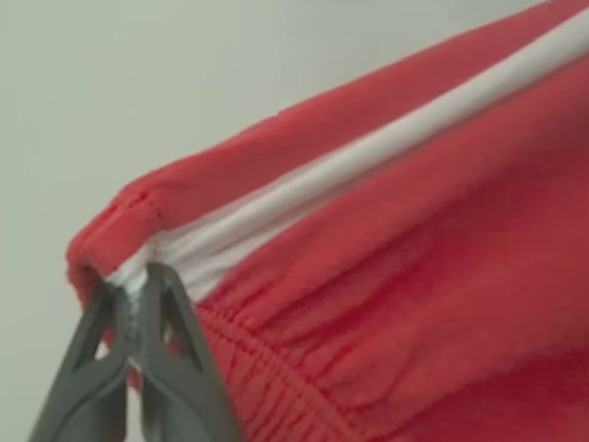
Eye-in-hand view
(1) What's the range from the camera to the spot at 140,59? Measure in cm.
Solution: 47.1 cm.
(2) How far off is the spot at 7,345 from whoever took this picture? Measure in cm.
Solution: 38.0 cm.
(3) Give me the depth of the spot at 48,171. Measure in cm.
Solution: 42.7 cm.
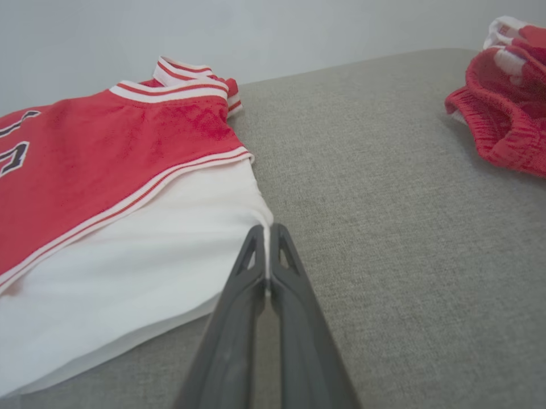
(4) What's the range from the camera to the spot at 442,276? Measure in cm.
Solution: 11.8 cm.
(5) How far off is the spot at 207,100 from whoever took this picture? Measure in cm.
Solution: 22.9 cm.
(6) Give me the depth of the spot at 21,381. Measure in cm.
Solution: 10.6 cm.
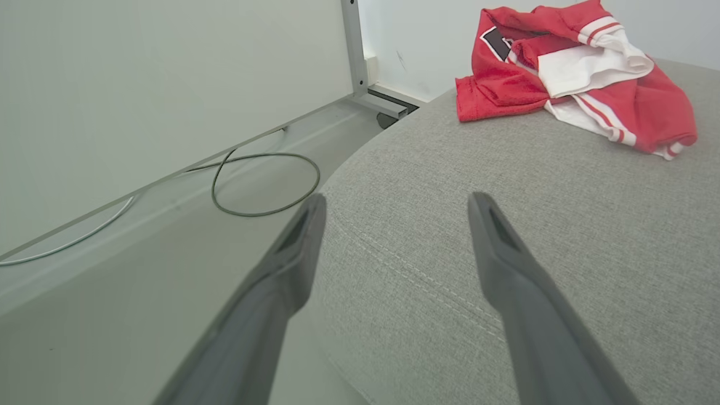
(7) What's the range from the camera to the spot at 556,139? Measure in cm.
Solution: 29.5 cm.
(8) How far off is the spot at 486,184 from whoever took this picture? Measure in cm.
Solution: 27.3 cm.
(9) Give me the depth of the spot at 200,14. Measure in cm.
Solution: 68.4 cm.
